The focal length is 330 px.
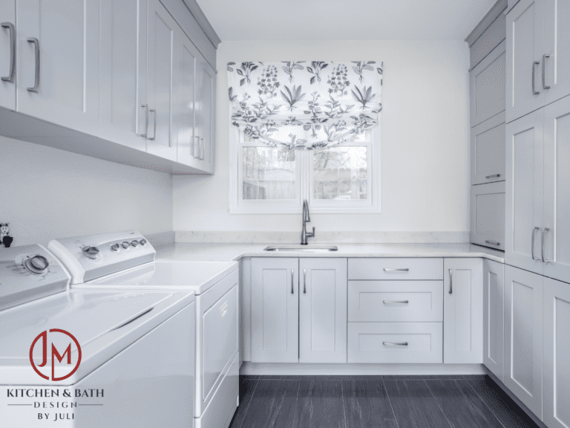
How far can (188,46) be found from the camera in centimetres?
224

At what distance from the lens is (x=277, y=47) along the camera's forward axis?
2.80m

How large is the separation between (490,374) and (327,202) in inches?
67.1

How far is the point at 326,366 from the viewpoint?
2.29m

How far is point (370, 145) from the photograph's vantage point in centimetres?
276

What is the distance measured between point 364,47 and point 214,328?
8.12 ft

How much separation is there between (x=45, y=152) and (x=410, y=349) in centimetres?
230

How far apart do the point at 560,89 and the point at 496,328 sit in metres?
1.40

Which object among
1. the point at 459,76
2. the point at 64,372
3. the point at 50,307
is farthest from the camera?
the point at 459,76

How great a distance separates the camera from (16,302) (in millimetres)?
1061

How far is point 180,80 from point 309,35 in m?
1.21

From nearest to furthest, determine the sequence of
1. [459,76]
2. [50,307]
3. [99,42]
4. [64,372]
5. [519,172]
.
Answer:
[64,372] → [50,307] → [99,42] → [519,172] → [459,76]

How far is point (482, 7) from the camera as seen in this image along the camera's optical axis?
2207 mm

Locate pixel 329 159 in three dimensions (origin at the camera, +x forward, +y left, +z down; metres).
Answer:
(2.81, -0.40, -0.47)

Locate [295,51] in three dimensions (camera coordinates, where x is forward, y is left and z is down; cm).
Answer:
(278, -9, -137)

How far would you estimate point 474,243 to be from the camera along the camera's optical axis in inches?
99.9

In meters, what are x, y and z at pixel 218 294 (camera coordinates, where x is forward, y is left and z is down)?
(1.58, 0.30, 0.38)

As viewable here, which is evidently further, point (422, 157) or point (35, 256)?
point (422, 157)

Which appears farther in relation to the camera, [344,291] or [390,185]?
[390,185]

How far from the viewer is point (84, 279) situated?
1343 millimetres

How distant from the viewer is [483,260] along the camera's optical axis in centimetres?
209

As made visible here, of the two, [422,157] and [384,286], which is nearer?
[384,286]

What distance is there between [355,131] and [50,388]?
2.48m
